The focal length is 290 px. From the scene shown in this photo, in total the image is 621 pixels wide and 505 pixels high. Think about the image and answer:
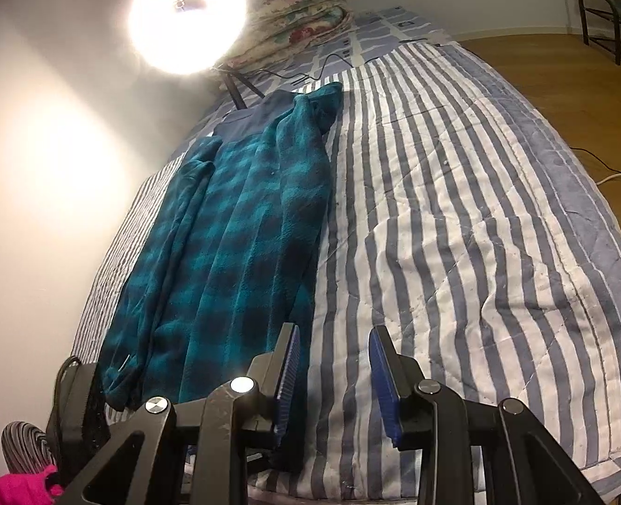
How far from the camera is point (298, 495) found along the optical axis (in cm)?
16.7

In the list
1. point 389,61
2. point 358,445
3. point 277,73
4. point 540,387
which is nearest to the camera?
point 540,387

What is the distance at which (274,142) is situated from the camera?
485 mm

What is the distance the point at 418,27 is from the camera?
0.696 m

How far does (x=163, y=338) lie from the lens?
0.336 m

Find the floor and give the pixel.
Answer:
(583, 71)

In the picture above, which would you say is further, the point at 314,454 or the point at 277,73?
the point at 277,73

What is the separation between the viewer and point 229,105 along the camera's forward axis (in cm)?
99.4

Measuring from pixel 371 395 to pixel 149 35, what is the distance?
94.7 cm

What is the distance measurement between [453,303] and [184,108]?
1.356 meters

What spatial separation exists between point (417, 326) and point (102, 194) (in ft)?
3.171

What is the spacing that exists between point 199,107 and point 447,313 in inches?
56.13

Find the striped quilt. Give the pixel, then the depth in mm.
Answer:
(466, 220), 228 mm

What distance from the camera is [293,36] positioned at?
107.1 centimetres

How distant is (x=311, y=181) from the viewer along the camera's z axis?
1.092ft

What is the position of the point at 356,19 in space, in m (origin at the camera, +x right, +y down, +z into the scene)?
(0.228, -1.282, 1.205)

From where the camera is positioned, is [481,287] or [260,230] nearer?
[481,287]

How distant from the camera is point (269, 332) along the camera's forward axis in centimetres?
26.3

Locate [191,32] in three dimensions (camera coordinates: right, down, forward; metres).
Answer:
(-0.342, -0.610, 0.590)
